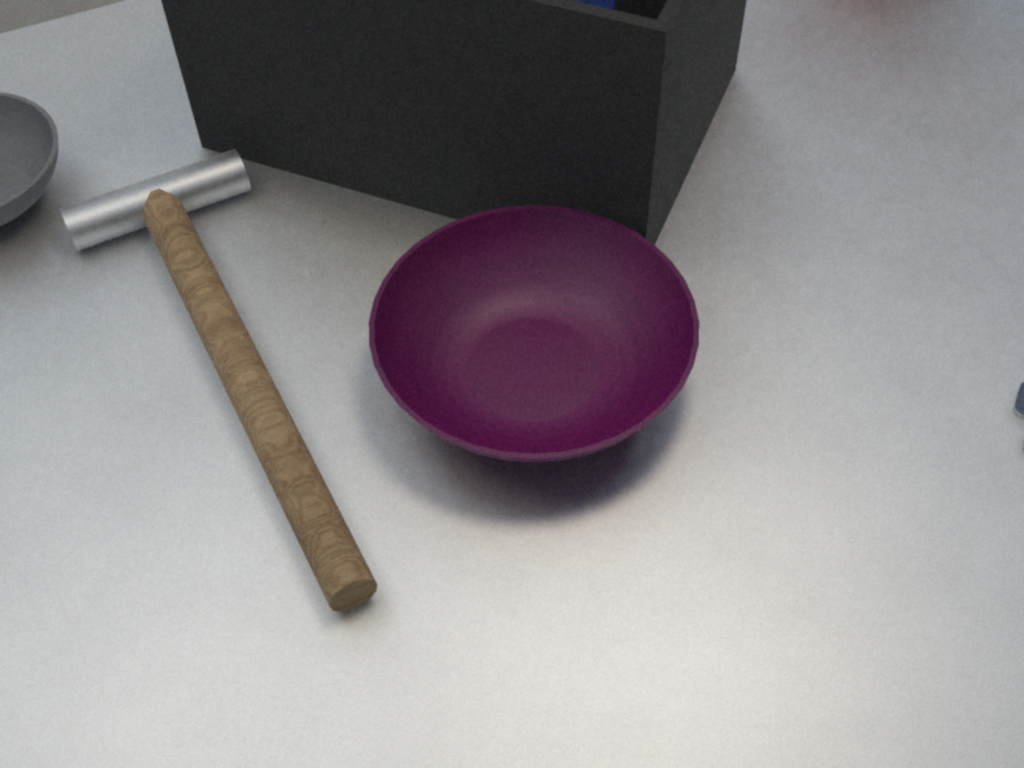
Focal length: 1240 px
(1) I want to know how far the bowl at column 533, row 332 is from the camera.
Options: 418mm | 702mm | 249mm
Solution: 702mm
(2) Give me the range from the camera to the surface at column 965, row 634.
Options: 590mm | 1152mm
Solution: 590mm
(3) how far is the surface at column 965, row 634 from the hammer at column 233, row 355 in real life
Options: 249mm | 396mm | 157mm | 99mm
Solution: 396mm
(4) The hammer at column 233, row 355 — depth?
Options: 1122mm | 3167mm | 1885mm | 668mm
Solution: 668mm
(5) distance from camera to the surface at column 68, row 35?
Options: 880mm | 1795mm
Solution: 880mm
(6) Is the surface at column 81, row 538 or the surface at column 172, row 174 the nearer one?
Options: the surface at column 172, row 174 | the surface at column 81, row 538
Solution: the surface at column 81, row 538
